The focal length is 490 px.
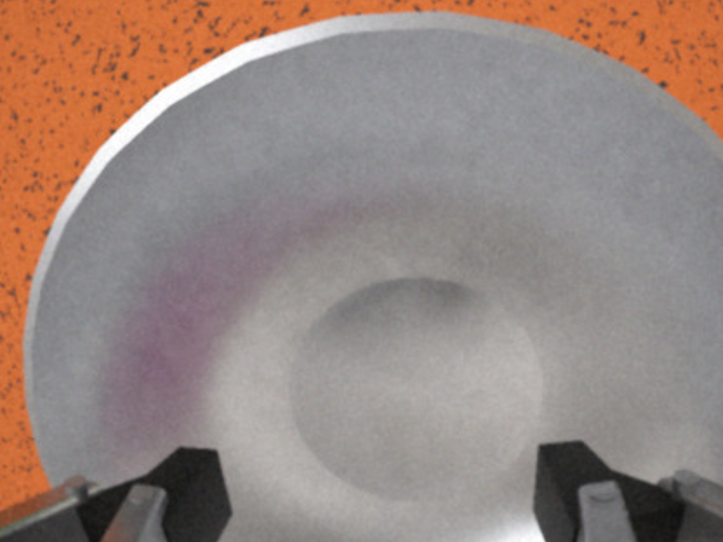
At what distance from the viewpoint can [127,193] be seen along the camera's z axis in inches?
3.82

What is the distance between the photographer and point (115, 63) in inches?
5.38

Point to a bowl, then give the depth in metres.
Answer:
[414,303], 0.139 metres

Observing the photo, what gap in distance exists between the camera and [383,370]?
0.145 metres

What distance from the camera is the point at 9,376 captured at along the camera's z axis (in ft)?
0.561

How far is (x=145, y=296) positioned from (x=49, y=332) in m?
0.028

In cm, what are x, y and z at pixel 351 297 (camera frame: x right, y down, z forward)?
(-0.3, 0.8, 14.1)

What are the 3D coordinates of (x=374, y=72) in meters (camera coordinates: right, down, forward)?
(0.002, -0.038, 0.089)

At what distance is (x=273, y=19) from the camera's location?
12.9cm

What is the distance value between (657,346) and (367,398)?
8.8cm

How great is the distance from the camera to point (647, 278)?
0.112 metres

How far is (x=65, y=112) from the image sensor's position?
0.142 metres

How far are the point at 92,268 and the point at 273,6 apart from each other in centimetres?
8.8

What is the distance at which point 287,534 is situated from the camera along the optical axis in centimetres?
15.3
